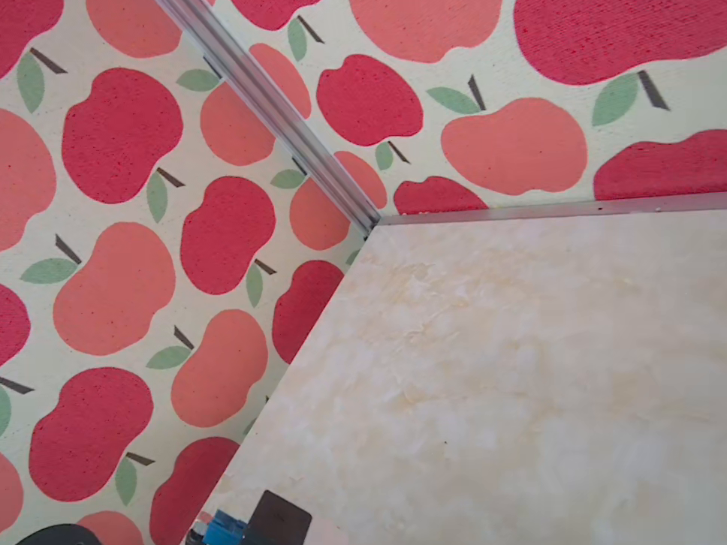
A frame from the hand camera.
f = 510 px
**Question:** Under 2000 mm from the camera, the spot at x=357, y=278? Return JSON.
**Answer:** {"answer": true}

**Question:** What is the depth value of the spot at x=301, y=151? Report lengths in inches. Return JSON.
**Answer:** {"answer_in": 33.8}

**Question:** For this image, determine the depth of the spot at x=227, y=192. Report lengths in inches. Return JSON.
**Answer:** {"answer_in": 31.2}

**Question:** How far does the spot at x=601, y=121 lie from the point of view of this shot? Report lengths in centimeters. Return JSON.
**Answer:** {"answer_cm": 55.5}

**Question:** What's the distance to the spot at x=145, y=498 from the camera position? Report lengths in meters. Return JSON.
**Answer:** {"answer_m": 0.719}

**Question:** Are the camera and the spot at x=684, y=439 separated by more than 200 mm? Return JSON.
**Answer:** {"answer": true}

